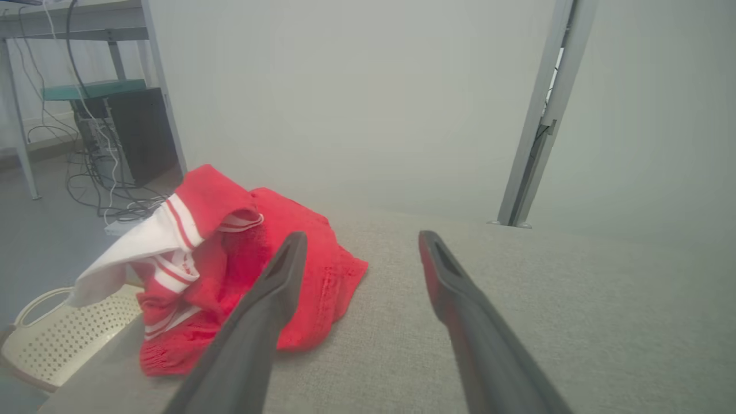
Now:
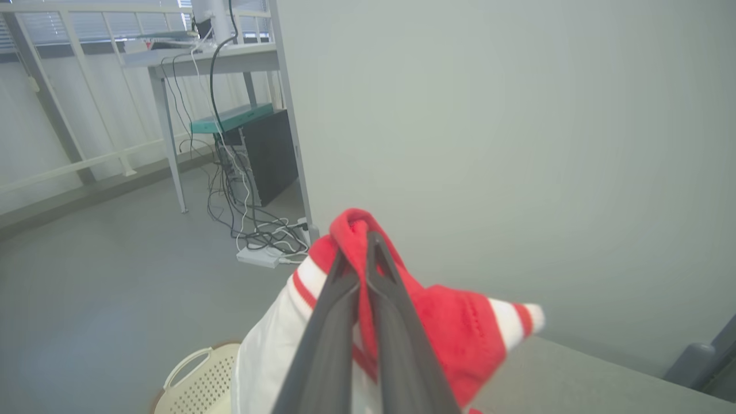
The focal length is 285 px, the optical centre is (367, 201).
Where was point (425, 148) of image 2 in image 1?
[287, 84]
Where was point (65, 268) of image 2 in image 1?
out of view
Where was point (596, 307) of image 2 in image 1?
[427, 204]
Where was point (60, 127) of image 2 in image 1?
out of view
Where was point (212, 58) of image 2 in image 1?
[68, 10]
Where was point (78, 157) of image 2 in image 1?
out of view
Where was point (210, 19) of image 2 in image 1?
out of view
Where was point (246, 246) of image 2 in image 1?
[116, 220]
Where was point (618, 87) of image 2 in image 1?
[410, 24]
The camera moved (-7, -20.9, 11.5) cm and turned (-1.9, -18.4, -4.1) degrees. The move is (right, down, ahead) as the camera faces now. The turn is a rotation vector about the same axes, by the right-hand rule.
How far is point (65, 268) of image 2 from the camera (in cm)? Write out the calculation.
Match in image 1: out of view, so can't triangulate
Depth by eye ≈ 115.2 cm
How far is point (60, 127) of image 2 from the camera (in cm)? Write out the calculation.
Match in image 1: out of view, so can't triangulate
Depth by eye ≈ 158.7 cm
